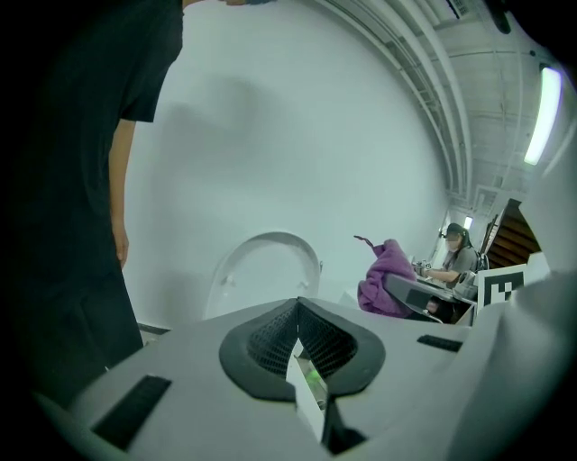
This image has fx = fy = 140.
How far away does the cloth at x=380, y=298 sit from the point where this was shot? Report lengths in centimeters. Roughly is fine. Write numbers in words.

sixteen centimetres

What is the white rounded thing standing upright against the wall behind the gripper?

It looks like a raised toilet seat or lid.

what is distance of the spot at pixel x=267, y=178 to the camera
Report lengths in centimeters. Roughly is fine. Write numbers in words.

sixty-two centimetres

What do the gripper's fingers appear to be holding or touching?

A thin white piece with some green on it appears between the gripper's fingers, but it is not clear whether they are holding it.

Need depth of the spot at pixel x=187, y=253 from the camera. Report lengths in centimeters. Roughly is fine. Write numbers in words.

fifty-seven centimetres

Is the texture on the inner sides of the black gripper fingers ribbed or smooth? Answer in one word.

Ribbed

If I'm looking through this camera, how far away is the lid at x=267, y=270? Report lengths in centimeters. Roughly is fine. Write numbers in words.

forty-one centimetres

